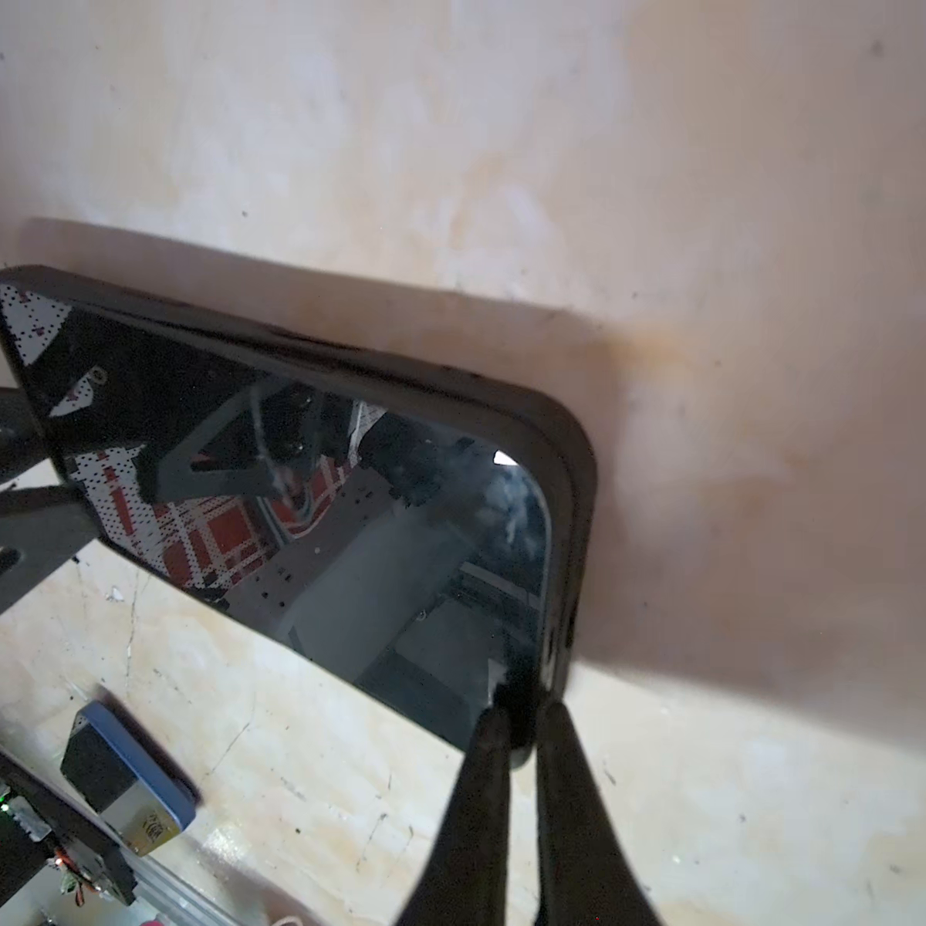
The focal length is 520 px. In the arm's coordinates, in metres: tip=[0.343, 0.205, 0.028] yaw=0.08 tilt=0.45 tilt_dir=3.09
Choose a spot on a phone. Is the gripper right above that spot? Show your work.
Phone: at (360, 496)
Where the gripper would land: (553, 675)
Gap right in the image ≈ -0.031 m
Gap up in the image ≈ 0.041 m
Image right, in the arm's axes = (cos(yaw), sin(yaw)) = (cos(0.08), sin(0.08)) = (0.997, 0.080)
Image up, in the arm's axes = (-sin(yaw), cos(yaw)) = (-0.080, 0.997)
Move = gap right · image right + gap up · image up = -0.031 · (0.997, 0.080) + 0.041 · (-0.080, 0.997) = (-0.034, 0.038) m
New position = tip + move = (0.343, 0.205) + (-0.034, 0.038) = (0.309, 0.243) m
Distance to move = √((-0.034)² + 0.038²) = 0.051 m
Lined up (within 0.02 m)? 0.051 ≥ 0.02, so no
